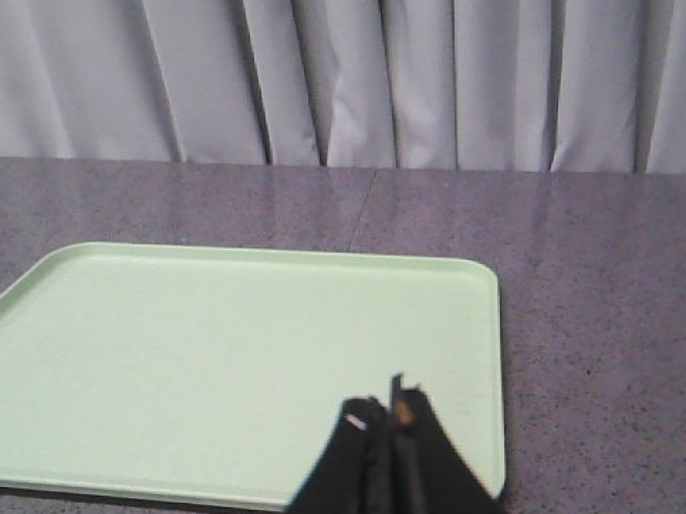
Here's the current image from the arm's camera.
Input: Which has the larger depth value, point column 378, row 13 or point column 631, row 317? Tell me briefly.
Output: Looks like point column 378, row 13.
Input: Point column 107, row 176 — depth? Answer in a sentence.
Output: It's about 784 mm away.
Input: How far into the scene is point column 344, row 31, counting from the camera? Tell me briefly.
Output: Around 722 mm.
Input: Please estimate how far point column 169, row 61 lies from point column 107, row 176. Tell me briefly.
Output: ~143 mm
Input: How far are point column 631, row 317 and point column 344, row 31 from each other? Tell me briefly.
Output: Approximately 409 mm.
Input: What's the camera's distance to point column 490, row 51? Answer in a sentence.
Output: The camera is 705 mm from point column 490, row 51.
